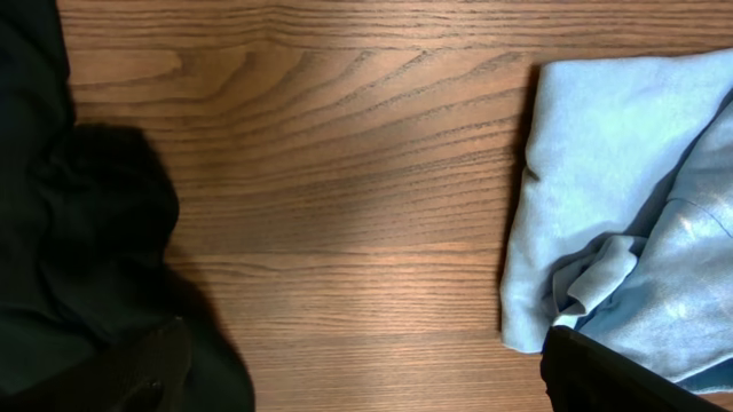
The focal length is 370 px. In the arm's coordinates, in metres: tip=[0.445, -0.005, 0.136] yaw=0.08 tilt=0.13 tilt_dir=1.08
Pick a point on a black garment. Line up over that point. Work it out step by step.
Black garment: at (69, 229)
Spot straight below the gripper: (350, 182)
Error right in the picture ~ -0.152 m
Error up in the picture ~ -0.016 m
Picture right, in the arm's axes = (cos(yaw), sin(yaw)) = (cos(0.08), sin(0.08)) = (0.997, 0.080)
Picture up, in the arm's axes = (-sin(yaw), cos(yaw)) = (-0.080, 0.997)
Move = error right * picture right + error up * picture up = -0.152 * (0.997, 0.080) + (-0.016) * (-0.080, 0.997) = (-0.150, -0.028) m
New position = tip + move = (0.445, -0.005) + (-0.150, -0.028) = (0.295, -0.033) m
Distance to move = sqrt((-0.150)**2 + (-0.028)**2) = 0.153 m
Already lined up (within 0.02 m)? 0.153 >= 0.02, so no
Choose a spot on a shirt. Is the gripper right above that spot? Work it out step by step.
Shirt: at (620, 196)
Spot straight below the gripper: (350, 182)
Error right in the picture ~ 0.161 m
Error up in the picture ~ -0.005 m
Picture right, in the arm's axes = (cos(yaw), sin(yaw)) = (cos(0.08), sin(0.08)) = (0.997, 0.080)
Picture up, in the arm's axes = (-sin(yaw), cos(yaw)) = (-0.080, 0.997)
Move = error right * picture right + error up * picture up = 0.161 * (0.997, 0.080) + (-0.005) * (-0.080, 0.997) = (0.161, 0.008) m
New position = tip + move = (0.445, -0.005) + (0.161, 0.008) = (0.606, 0.003) m
Distance to move = sqrt(0.161**2 + 0.008**2) = 0.161 m
Lined up (within 0.02 m)? 0.161 >= 0.02, so no
